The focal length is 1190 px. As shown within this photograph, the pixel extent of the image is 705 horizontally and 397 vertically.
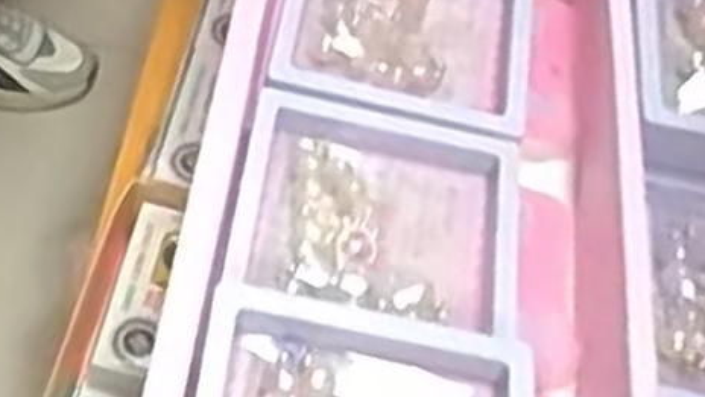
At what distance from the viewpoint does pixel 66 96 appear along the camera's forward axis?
1.250 meters

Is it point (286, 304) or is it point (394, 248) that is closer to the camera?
point (286, 304)

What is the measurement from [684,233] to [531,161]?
0.057 meters

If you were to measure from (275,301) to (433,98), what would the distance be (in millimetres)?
117

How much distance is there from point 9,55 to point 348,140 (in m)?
0.899

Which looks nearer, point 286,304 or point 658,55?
point 286,304

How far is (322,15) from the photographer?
1.438 ft

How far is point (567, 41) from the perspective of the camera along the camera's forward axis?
1.499 ft

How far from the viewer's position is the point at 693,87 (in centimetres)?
42.7

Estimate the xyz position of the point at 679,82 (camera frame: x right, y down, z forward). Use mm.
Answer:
(111, -40, 429)

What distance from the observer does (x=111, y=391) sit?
0.636 m

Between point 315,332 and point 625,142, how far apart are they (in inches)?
5.56

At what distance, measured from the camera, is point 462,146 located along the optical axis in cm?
41.2

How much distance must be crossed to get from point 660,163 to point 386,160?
3.55 inches

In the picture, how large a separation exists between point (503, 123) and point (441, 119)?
2.1 centimetres

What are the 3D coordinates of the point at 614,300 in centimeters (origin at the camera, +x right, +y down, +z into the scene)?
(8.1, 3.1, 39.4)

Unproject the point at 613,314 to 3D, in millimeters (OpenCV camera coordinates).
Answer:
(80, 35, 392)

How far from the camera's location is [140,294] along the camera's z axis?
65.7 centimetres

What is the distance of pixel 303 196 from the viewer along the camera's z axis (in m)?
0.391

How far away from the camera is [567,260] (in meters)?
0.408
